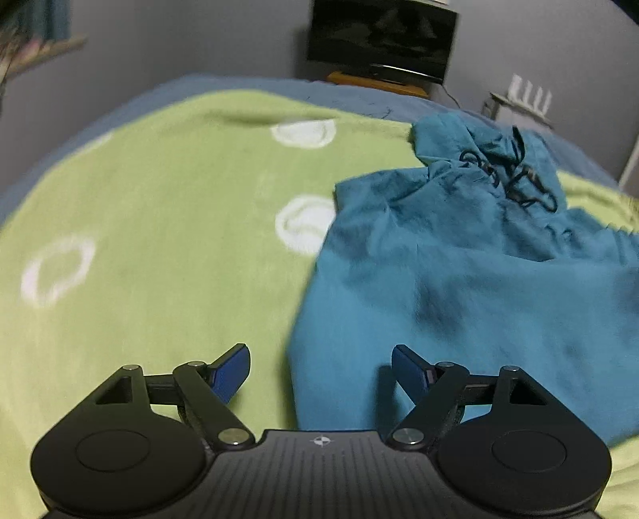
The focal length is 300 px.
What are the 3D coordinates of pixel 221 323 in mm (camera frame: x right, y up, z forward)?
(-72, -30, 224)

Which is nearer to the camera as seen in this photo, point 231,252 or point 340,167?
point 231,252

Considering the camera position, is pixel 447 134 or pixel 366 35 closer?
pixel 447 134

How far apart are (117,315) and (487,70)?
2.082 m

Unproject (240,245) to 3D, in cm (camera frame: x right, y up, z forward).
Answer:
(-7.1, 3.8, 28.4)

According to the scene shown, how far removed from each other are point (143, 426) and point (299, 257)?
0.234 meters

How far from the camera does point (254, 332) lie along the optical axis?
0.225 metres

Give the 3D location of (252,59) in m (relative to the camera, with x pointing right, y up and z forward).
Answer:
(-0.417, 1.513, 1.576)

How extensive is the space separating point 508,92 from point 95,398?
7.071 feet

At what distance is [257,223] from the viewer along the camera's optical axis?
30.8 cm

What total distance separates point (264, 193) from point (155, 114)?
29.4 cm

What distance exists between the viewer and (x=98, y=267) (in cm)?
23.8

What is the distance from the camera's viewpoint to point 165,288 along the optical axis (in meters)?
0.236

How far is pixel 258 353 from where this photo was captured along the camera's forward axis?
0.214m

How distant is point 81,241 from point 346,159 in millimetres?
372

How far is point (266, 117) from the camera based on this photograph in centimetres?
47.5

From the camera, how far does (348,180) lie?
0.343m

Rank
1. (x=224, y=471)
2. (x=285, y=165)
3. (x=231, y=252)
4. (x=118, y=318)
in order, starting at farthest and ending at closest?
(x=285, y=165), (x=231, y=252), (x=118, y=318), (x=224, y=471)

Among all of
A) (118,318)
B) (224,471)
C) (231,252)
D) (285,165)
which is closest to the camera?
(224,471)

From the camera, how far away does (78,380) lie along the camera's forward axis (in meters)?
0.166

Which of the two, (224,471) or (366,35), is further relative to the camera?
(366,35)

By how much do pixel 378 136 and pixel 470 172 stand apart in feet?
0.667

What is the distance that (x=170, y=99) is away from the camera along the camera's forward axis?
0.594 meters
